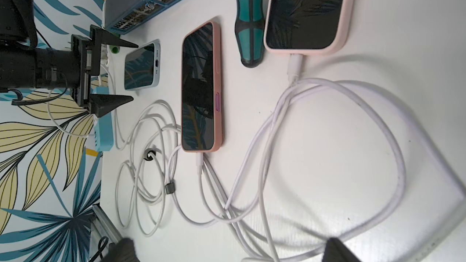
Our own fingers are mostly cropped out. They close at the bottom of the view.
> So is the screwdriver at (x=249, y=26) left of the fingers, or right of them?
right
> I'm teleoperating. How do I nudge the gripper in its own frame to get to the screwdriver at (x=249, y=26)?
1.8 cm right, 4.9 cm up, 17.5 cm forward
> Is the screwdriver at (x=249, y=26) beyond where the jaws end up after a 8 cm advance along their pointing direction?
yep
